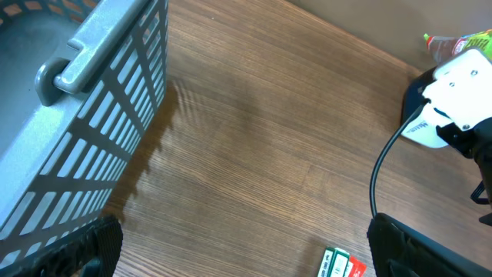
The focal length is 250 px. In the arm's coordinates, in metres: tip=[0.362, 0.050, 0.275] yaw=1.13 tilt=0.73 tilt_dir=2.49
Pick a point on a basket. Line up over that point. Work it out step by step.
Basket: at (82, 55)
Where the gripper would land: (209, 209)
Error right in the picture ≈ -0.070 m
Error up in the picture ≈ 0.070 m
Picture right, in the arm's axes = (cos(yaw), sin(yaw)) = (cos(1.13), sin(1.13)) = (0.427, 0.904)
Picture up, in the arm's axes = (-sin(yaw), cos(yaw)) = (-0.904, 0.427)
Move = error right × picture right + error up × picture up = -0.070 × (0.427, 0.904) + 0.070 × (-0.904, 0.427) = (-0.093, -0.033) m
Goal = tip + move = (0.362, 0.050) + (-0.093, -0.033) = (0.269, 0.017) m
Distance to move = √((-0.093)² + (-0.033)²) = 0.099 m
Already lined up (within 0.02 m)? 0.099 ≥ 0.02, so no
